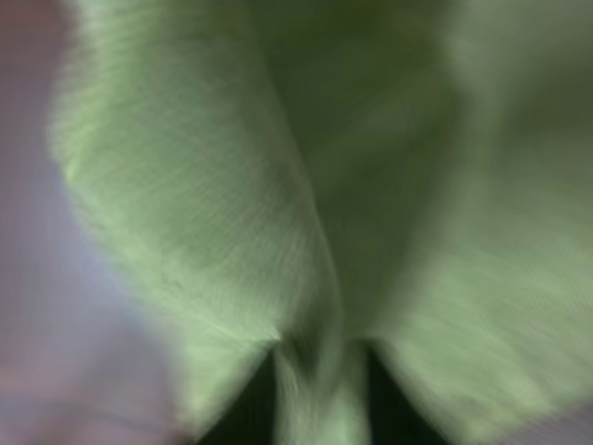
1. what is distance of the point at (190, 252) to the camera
The depth is 17.0 cm.
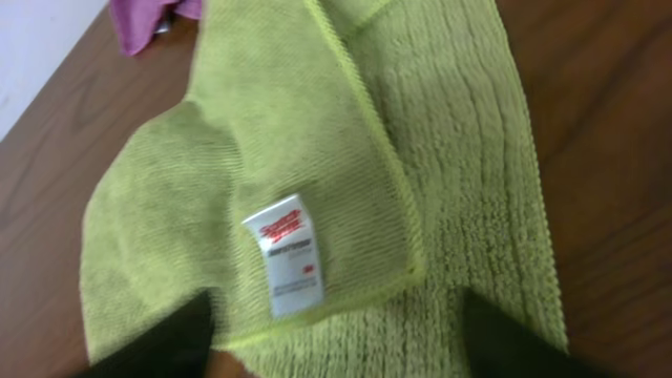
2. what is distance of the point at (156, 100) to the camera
The depth is 23.0 cm.
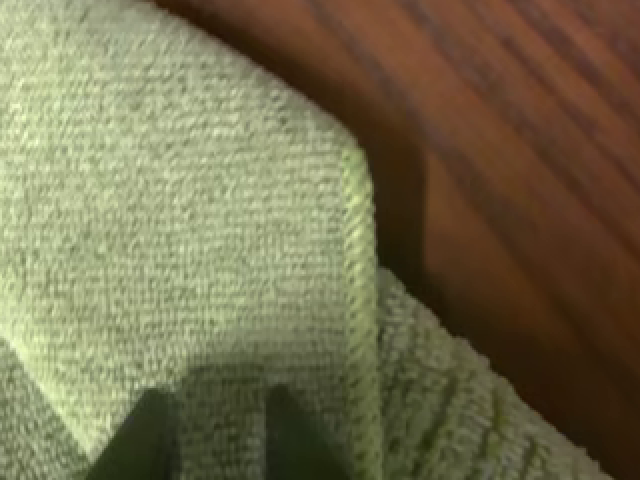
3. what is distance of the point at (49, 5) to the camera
The depth is 8.9 cm.
